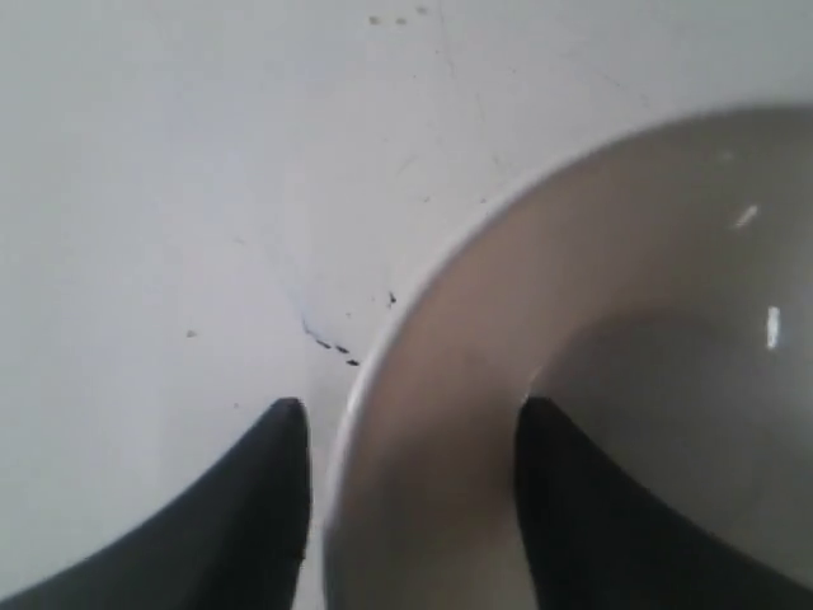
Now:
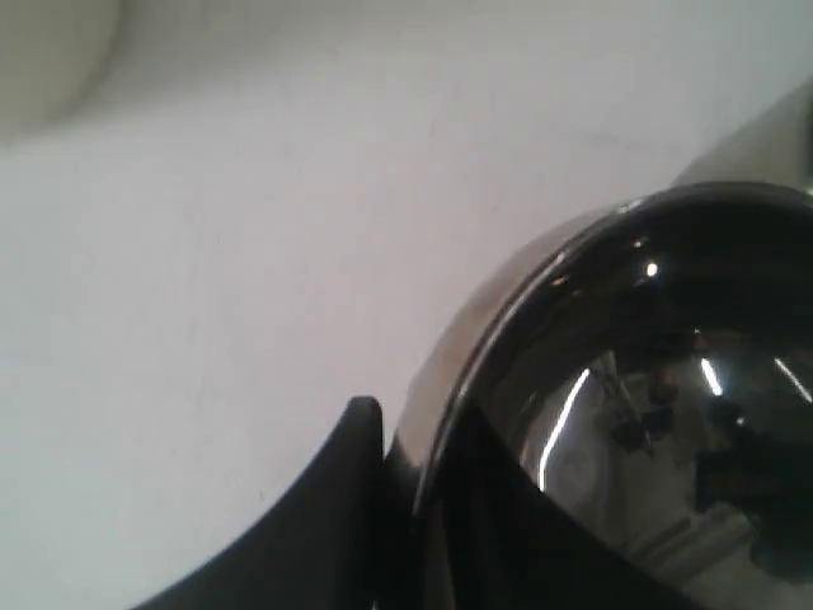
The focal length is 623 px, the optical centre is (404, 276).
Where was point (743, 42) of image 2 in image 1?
out of view
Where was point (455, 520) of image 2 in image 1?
on the gripper
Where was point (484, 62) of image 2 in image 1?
out of view
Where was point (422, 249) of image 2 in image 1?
out of view
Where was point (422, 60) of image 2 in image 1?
out of view
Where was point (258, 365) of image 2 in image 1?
out of view
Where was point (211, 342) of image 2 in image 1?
out of view
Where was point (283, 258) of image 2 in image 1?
out of view
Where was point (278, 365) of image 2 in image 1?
out of view
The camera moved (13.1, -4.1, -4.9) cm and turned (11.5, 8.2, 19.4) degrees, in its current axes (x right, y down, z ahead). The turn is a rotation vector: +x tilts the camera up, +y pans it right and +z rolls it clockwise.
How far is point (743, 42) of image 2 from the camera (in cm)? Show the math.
Same point in image 1: out of view, so can't triangulate
Depth ≈ 23.1 cm
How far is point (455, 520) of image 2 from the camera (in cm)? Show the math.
Same point in image 1: it moves with the camera, so can't triangulate
Depth ≈ 8.7 cm
